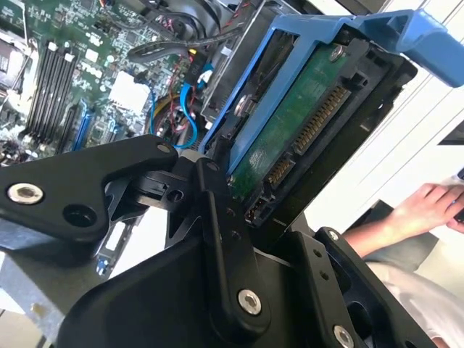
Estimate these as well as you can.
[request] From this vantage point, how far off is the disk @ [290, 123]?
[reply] Approx. 107 mm
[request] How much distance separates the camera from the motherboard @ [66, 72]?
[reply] Approx. 371 mm
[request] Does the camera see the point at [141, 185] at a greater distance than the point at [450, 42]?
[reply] Yes
